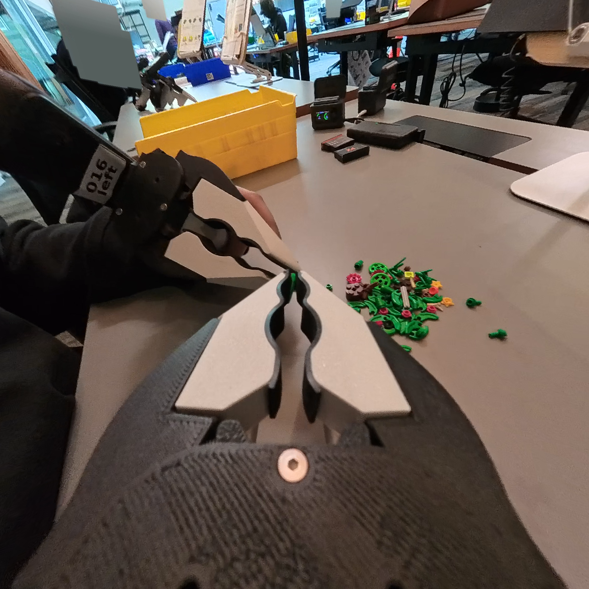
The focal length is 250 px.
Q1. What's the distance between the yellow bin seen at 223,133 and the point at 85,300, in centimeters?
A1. My estimate is 33.4 centimeters.

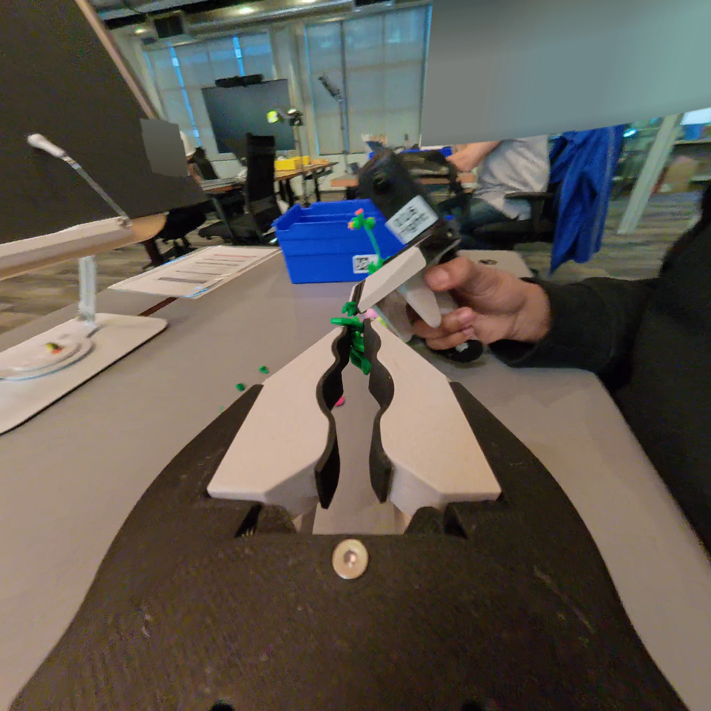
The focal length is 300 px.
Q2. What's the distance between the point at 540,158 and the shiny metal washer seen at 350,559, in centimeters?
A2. My estimate is 206.9 centimeters.

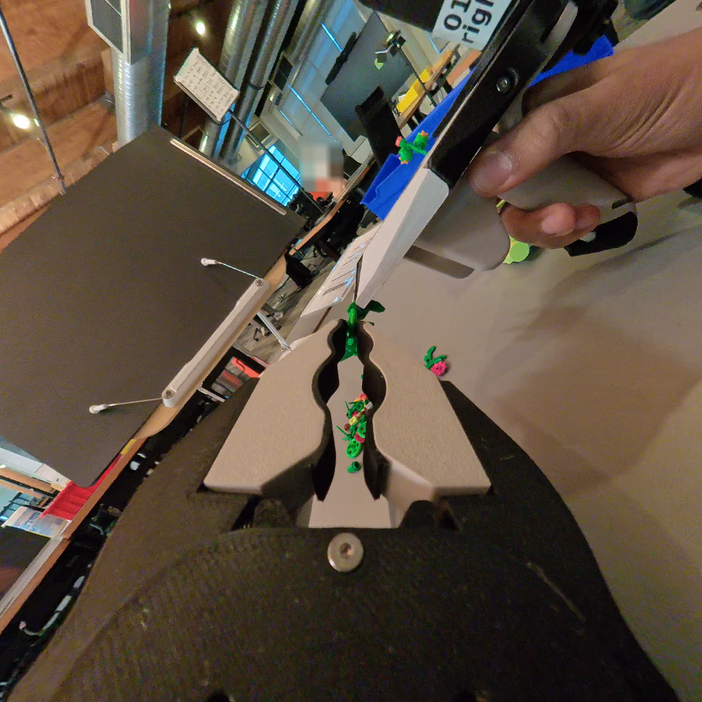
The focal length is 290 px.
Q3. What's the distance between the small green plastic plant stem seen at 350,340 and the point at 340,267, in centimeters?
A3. My estimate is 67.6 centimeters.

